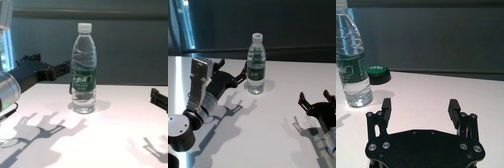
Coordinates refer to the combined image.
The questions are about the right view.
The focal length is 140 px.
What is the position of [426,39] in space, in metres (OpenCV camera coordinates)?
(0.039, -0.293, 0.905)

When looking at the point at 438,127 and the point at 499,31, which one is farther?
the point at 499,31

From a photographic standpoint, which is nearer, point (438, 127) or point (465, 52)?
point (438, 127)

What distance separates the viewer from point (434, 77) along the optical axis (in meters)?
0.462

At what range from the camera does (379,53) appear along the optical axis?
3.168 ft

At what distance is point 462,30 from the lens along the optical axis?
34.26 inches

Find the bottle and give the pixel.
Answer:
[350, 63]

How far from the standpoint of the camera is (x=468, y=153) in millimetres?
98

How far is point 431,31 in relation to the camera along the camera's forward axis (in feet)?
2.890

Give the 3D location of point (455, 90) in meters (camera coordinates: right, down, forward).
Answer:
(0.102, 0.018, 0.400)

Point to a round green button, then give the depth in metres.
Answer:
(377, 72), 0.406 metres

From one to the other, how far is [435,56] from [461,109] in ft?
2.241

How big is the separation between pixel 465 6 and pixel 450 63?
1.358 ft

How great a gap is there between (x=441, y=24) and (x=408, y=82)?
58.4 cm

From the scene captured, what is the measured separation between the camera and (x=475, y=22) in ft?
2.773

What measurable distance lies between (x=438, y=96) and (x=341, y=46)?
0.253m

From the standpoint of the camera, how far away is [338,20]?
23.1 cm

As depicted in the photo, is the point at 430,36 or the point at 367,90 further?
the point at 430,36

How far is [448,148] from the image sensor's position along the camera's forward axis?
10.0 cm
